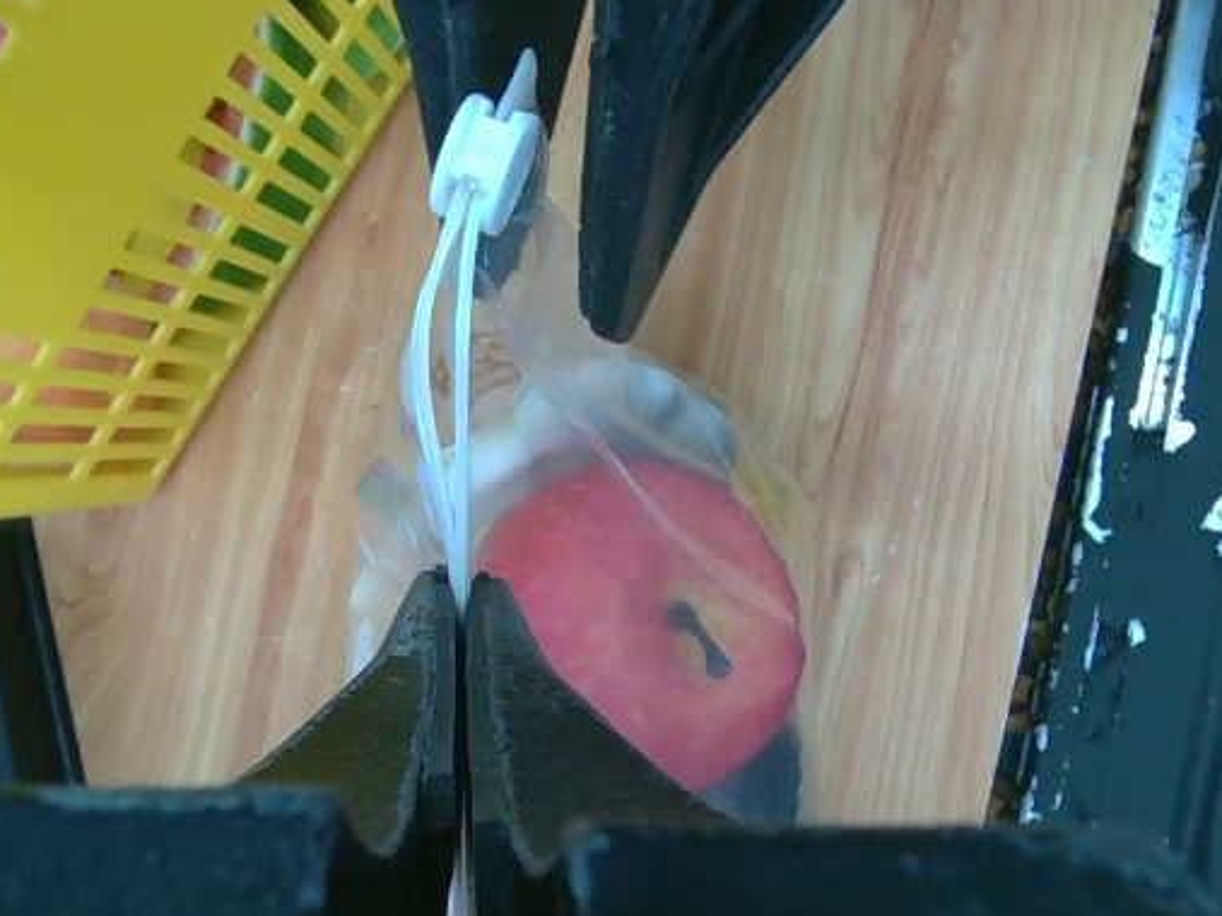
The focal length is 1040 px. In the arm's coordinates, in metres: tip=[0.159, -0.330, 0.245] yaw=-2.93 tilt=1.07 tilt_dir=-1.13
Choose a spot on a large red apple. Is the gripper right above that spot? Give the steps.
Large red apple: pixel (671, 644)
Spot straight below the gripper: (578, 600)
Gap right in the picture ≈ 0.016 m
Gap up in the picture ≈ -0.008 m
Picture right, in the arm's axes = (cos(yaw), sin(yaw)) = (cos(-2.93), sin(-2.93)) = (-0.978, -0.210)
Picture up, in the arm's axes = (-sin(yaw), cos(yaw)) = (0.210, -0.978)
Move = gap right · picture right + gap up · picture up = 0.016 · (-0.978, -0.210) + (-0.008) · (0.210, -0.978) = (-0.017, 0.004) m
Target = tip + move = (0.159, -0.330) + (-0.017, 0.004) = (0.142, -0.326) m
Distance to move = √((-0.017)² + 0.004²) = 0.017 m
Lined up (within 0.02 m)? 0.017 < 0.02, so yes
